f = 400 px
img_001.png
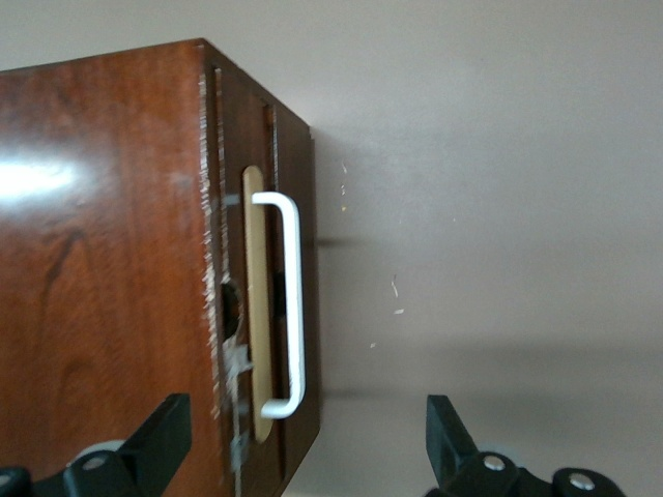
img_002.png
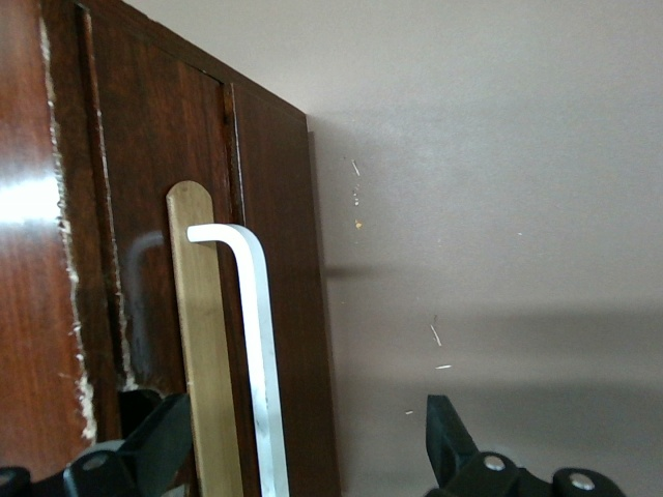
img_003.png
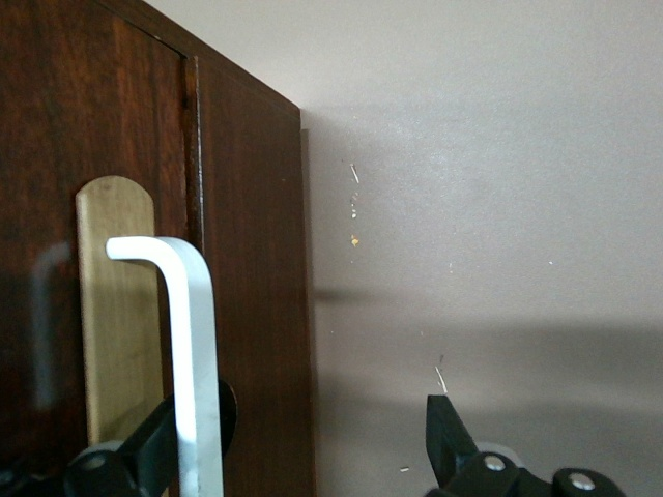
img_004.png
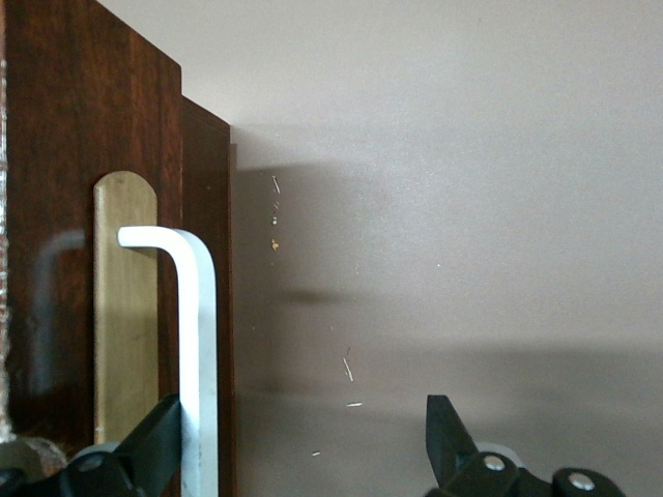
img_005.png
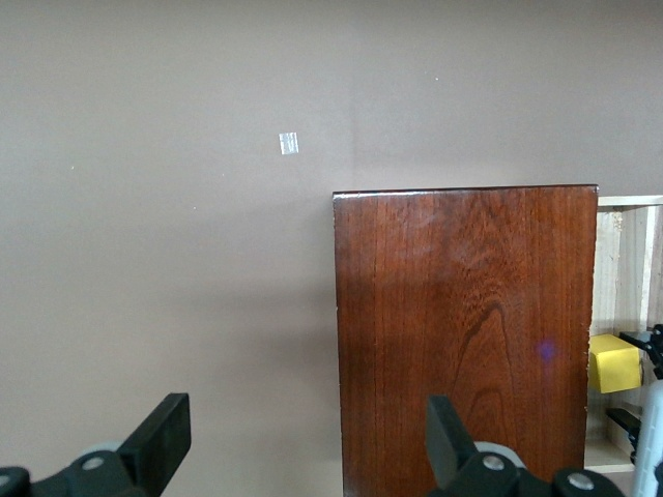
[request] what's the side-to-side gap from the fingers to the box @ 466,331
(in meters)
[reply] 0.141 m to the right.
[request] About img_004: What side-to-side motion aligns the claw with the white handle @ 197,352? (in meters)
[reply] 0.037 m to the left, roughly.
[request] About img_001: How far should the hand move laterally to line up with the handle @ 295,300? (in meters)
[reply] Best guess: 0.018 m to the left.
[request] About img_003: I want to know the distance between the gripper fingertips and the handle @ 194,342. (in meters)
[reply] I'd put it at 0.064 m.
